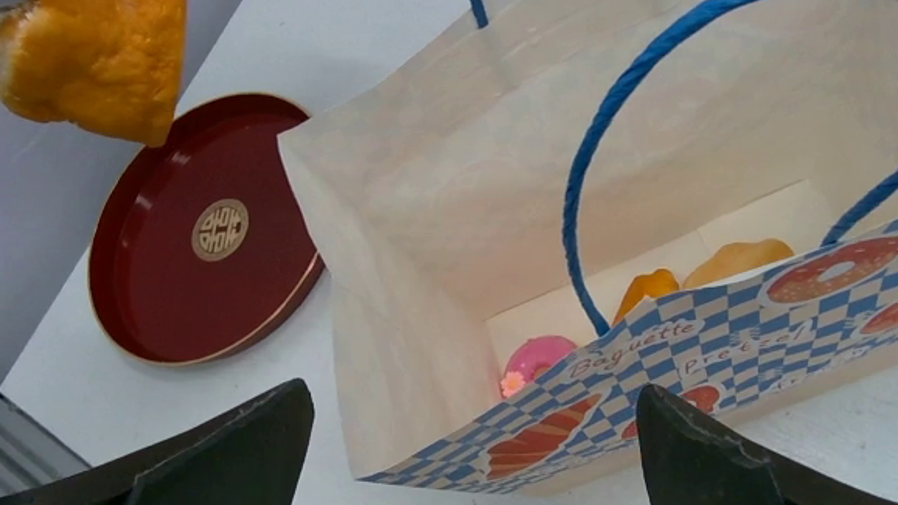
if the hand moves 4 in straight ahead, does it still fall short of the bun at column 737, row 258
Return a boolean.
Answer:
true
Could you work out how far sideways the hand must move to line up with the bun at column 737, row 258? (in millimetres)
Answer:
172 mm to the right
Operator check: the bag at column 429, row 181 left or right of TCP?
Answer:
left
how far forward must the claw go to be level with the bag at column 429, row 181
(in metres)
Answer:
0.180 m
